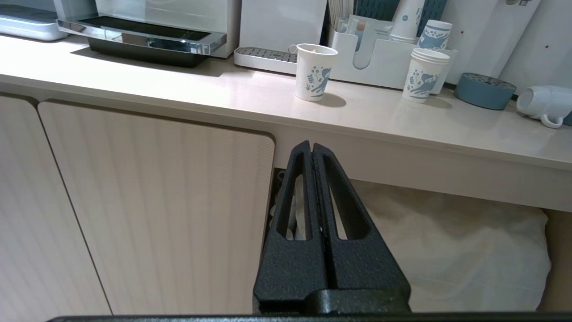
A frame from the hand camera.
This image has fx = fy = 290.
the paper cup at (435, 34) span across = 2 inches
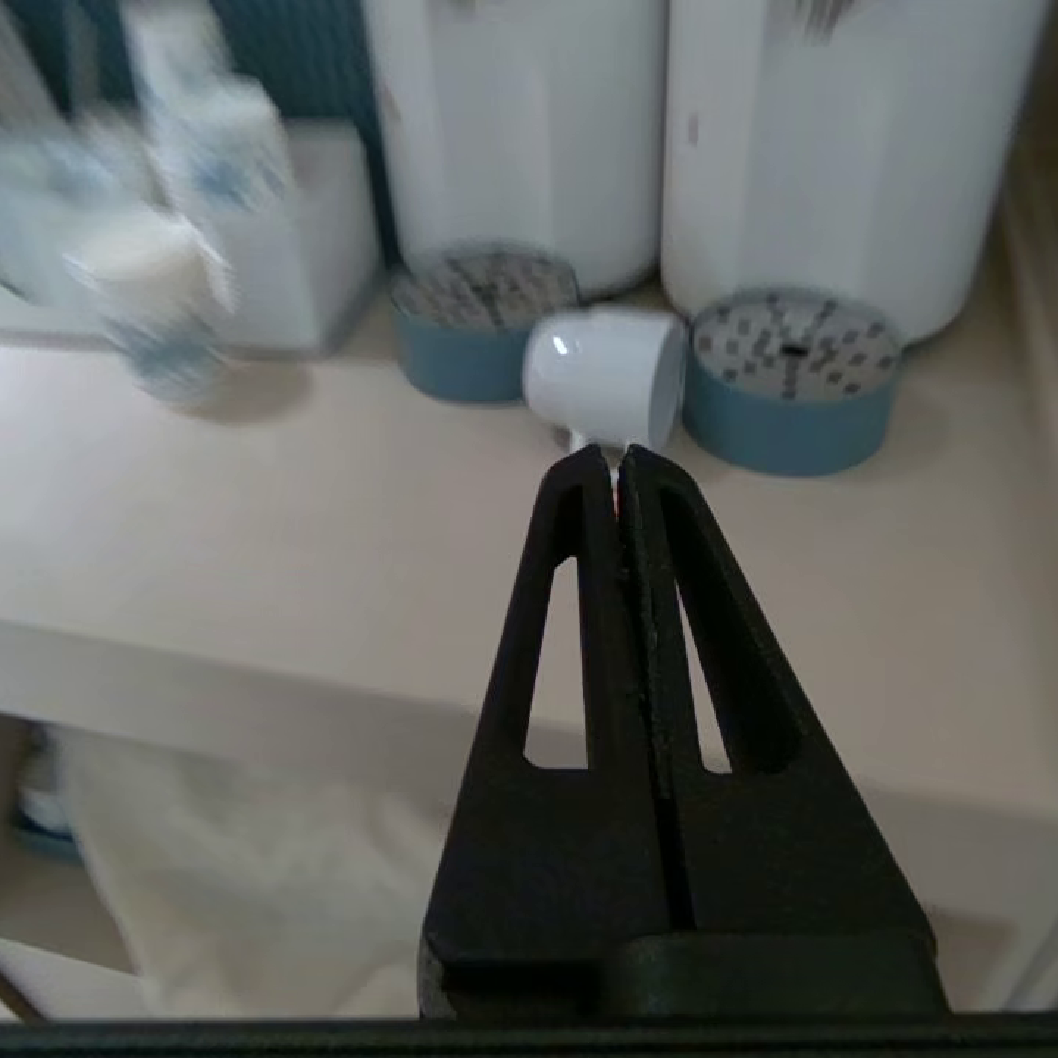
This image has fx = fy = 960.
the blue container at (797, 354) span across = 4 inches
